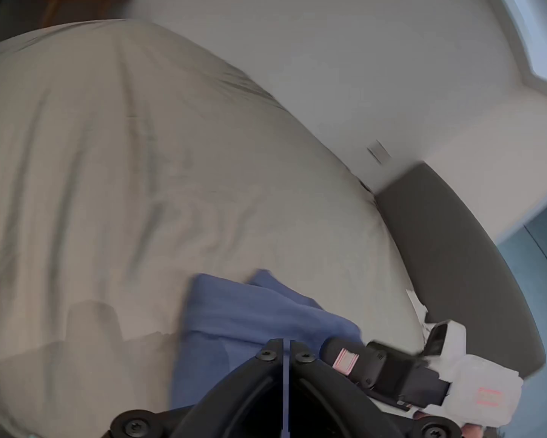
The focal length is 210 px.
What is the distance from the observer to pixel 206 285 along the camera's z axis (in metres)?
0.212

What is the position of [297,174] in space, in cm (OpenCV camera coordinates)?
(7.2, -13.9, 65.4)

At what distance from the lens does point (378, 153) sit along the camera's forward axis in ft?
4.563

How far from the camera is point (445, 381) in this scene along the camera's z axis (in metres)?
0.102

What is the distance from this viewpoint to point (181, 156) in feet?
1.108

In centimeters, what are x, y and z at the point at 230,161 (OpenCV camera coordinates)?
(-9.0, -12.0, 43.3)

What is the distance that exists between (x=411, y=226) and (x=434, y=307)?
1.758 ft

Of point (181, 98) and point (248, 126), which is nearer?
point (181, 98)

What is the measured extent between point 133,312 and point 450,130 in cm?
193.2

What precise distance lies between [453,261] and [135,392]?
123.3cm

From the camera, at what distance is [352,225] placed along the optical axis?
0.753 m

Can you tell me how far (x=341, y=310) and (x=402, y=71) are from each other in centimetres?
145.3

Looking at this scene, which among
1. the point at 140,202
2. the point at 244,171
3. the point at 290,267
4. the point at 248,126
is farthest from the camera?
the point at 248,126

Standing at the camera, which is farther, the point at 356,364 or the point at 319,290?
the point at 319,290

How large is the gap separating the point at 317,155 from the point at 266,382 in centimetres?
105.4

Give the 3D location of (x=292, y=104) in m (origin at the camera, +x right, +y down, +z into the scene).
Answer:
(0.104, -0.722, 1.230)

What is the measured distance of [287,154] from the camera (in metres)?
0.703

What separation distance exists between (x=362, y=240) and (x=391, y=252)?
363mm

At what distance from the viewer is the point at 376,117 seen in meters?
1.230

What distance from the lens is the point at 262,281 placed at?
11.30 inches

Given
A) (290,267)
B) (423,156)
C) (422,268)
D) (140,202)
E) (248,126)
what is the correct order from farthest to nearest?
1. (423,156)
2. (422,268)
3. (248,126)
4. (290,267)
5. (140,202)

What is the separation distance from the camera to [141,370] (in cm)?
13.0

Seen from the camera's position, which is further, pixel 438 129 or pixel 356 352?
pixel 438 129
